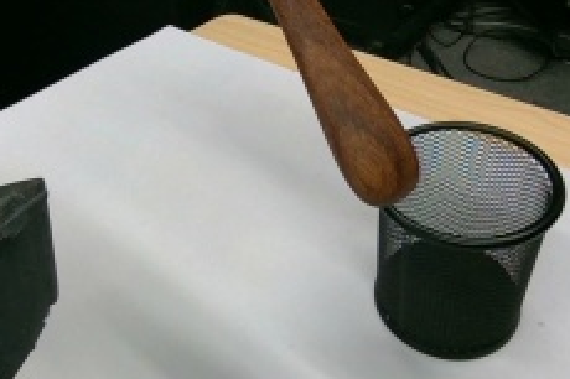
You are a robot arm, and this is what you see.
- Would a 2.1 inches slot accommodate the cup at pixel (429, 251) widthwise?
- No
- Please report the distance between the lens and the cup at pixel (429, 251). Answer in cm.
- 24.7 centimeters
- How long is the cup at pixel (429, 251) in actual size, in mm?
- 127 millimeters
